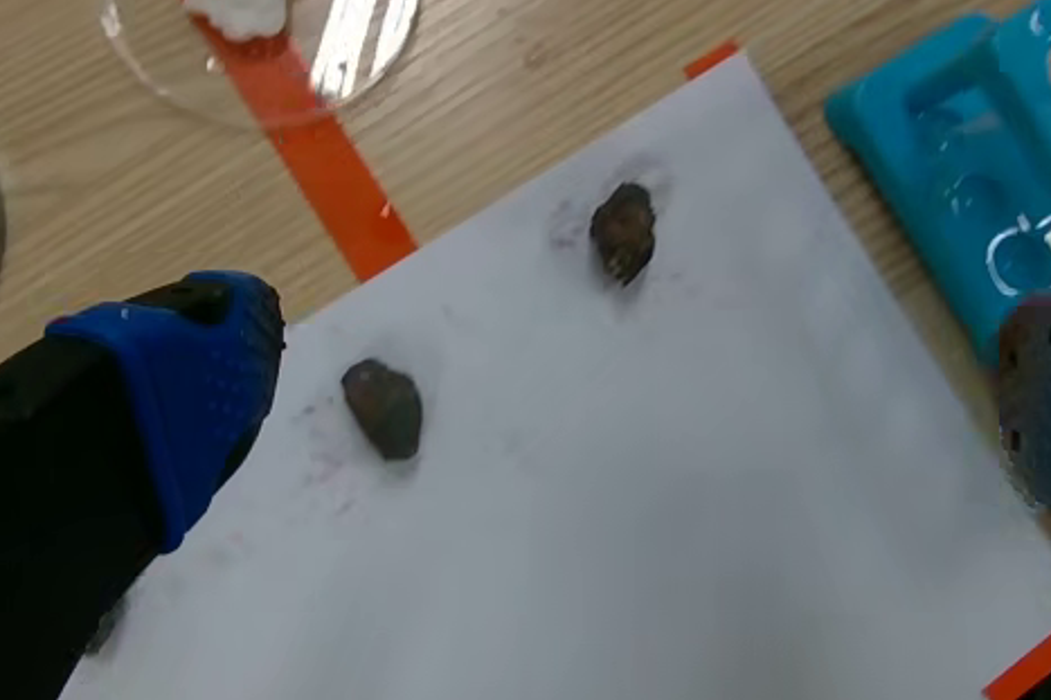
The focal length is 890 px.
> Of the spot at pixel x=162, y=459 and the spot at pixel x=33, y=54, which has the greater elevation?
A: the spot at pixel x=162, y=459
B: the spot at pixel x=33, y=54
A
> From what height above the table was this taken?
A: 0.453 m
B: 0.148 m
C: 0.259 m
C
